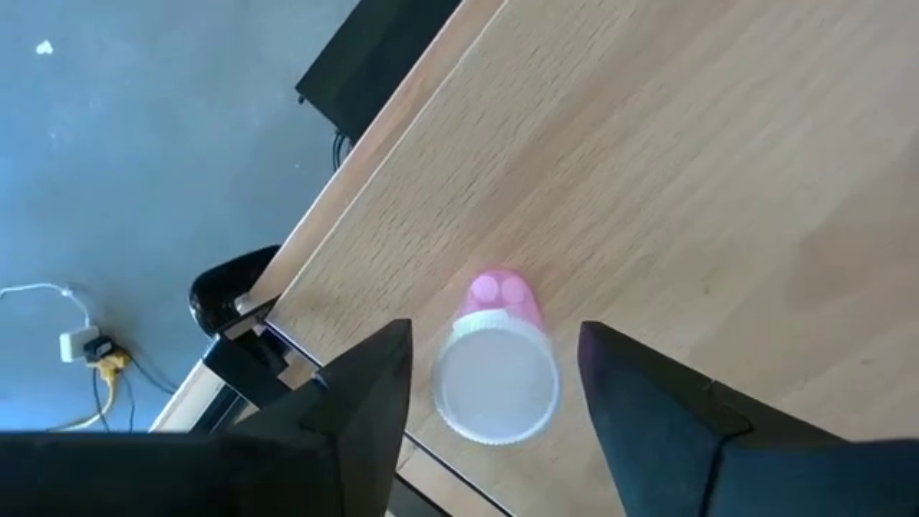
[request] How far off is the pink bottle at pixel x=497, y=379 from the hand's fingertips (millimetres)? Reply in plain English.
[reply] Right now, the pink bottle at pixel x=497, y=379 is 17 mm from the gripper tips.
